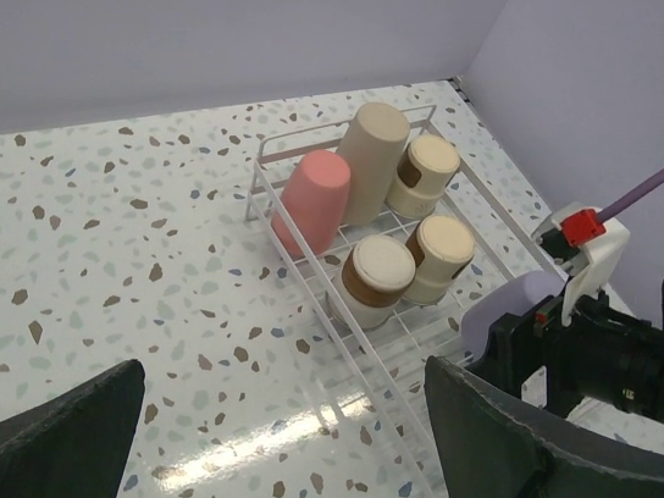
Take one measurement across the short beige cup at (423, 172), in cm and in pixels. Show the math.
True span ~ 10.4 cm
Opposite edges: (400, 215), (442, 139)
Span in the image = sqrt((442 - 400)**2 + (215 - 139)**2) = 87 px
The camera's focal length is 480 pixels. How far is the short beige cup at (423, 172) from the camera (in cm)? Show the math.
Distance from the camera = focal length * true span / span in the image = 480 * 10.4 / 87 = 57.4 cm
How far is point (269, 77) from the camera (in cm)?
72.9
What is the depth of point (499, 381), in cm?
33.9
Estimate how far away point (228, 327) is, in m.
0.534
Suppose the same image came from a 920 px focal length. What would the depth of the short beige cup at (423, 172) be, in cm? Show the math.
Distance from the camera = focal length * true span / span in the image = 920 * 10.4 / 87 = 110.0 cm
